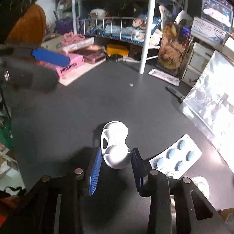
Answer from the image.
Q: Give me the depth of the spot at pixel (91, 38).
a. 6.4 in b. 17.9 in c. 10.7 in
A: c
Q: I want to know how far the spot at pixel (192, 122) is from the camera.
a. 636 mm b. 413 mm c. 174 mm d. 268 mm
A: c
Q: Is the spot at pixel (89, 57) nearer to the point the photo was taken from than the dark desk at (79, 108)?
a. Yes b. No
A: b
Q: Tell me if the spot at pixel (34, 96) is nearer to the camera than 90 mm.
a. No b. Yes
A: a
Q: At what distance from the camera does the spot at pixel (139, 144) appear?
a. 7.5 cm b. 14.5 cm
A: b
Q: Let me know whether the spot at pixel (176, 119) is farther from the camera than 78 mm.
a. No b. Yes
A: b
